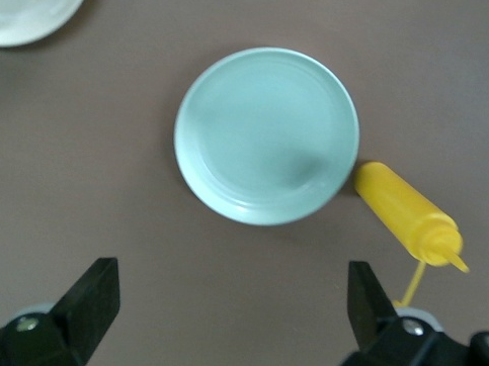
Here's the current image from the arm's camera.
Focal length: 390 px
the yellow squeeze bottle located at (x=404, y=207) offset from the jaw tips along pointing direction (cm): 20.1
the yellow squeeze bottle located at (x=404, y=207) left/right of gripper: right
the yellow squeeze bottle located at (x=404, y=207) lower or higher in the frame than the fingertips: higher
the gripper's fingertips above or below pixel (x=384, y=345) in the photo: above
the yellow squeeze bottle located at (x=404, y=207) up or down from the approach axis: down
